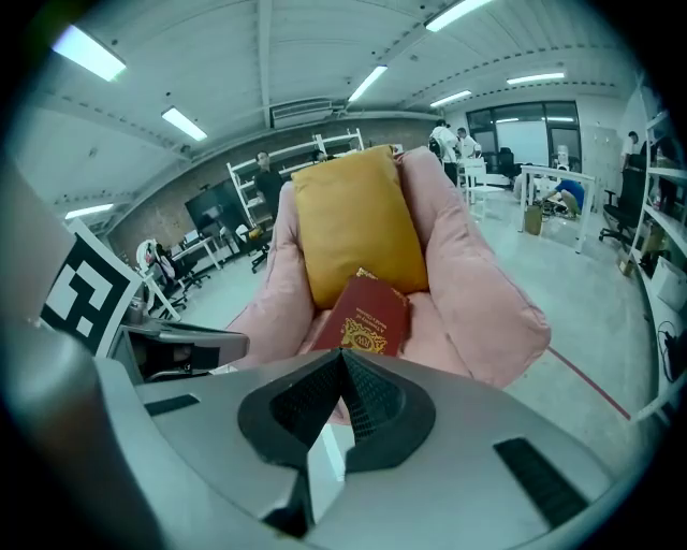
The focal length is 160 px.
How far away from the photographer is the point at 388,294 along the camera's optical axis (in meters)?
0.394

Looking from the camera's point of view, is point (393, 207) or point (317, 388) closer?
point (317, 388)

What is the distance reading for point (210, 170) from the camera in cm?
274.7

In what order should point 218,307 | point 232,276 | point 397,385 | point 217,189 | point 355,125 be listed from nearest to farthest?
point 397,385, point 218,307, point 232,276, point 217,189, point 355,125

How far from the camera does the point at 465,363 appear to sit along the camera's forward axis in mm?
227

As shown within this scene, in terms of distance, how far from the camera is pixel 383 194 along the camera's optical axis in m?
0.437

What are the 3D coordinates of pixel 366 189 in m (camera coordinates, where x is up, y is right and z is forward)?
(0.246, 0.068, 0.446)

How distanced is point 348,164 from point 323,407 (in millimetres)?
580

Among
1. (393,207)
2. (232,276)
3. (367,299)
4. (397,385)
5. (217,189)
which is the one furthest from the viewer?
(217,189)

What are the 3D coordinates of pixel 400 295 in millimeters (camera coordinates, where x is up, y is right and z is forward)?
(-61, 150, 410)

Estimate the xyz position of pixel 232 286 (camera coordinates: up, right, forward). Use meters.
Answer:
(-0.202, -1.666, 2.146)

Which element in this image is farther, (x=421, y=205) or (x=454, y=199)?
(x=421, y=205)

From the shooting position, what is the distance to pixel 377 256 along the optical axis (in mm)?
435

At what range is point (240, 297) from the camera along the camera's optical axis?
1.785 m

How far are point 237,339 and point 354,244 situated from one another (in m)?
0.368

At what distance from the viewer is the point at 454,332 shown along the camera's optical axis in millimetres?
269

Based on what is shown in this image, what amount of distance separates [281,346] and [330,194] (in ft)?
1.449

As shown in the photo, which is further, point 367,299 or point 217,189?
point 217,189

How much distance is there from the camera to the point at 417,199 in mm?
470

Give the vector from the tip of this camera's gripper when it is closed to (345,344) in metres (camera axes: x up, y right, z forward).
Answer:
(-0.084, 0.010, 0.188)

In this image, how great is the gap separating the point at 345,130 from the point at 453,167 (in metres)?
2.753

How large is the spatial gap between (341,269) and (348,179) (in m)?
0.278

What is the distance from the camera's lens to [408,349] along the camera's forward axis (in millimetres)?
328

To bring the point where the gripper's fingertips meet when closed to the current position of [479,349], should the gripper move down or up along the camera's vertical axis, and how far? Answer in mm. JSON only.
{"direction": "down", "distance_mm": 73}

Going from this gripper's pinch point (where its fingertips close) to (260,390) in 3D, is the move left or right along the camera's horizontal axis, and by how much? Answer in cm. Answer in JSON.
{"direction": "left", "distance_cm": 2.9}

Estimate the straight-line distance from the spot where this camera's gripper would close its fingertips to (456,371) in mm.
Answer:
273
